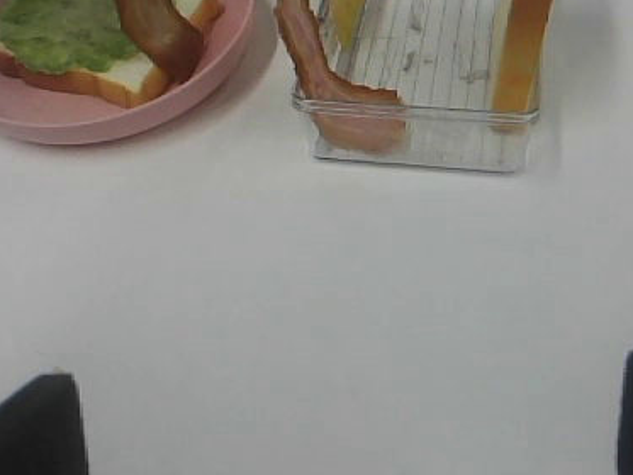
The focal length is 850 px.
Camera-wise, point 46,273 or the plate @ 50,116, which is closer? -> Point 46,273.
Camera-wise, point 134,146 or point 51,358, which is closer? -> Point 51,358.
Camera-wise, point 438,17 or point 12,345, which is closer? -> Point 12,345.
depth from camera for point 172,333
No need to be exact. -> Roughly 42 cm.
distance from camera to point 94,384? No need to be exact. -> Roughly 41 cm.
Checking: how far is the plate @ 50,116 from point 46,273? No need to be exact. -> Roughly 12 cm.
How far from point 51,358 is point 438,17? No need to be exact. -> Roughly 33 cm.
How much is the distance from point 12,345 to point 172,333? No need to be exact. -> Roughly 8 cm.
